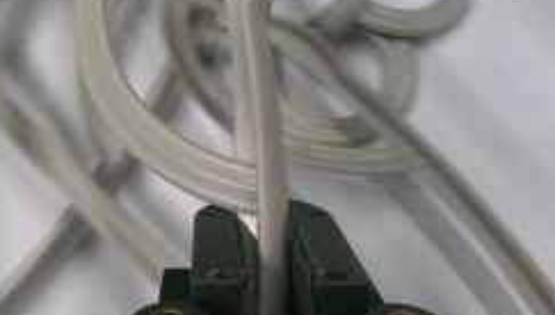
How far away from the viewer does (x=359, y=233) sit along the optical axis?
182 millimetres

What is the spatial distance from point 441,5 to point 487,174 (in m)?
0.075

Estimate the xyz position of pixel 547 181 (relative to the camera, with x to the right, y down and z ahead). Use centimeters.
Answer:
(9.4, 0.9, 18.8)

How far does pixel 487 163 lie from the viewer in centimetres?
19.2

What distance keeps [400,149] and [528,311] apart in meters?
0.067

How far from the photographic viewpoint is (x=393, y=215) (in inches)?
7.25

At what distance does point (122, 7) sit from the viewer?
0.757ft

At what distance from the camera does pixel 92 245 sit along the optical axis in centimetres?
18.2

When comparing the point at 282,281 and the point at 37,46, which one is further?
the point at 37,46

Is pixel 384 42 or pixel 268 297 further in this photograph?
pixel 384 42

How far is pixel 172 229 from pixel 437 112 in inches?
4.35

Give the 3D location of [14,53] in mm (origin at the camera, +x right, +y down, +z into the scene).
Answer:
(-123, -49, 223)

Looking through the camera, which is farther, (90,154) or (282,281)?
(90,154)

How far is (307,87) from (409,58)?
4.1 cm

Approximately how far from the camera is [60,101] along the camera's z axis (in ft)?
0.690

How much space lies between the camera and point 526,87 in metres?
0.205

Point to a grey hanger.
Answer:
[263, 158]

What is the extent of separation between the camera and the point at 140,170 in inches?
7.65
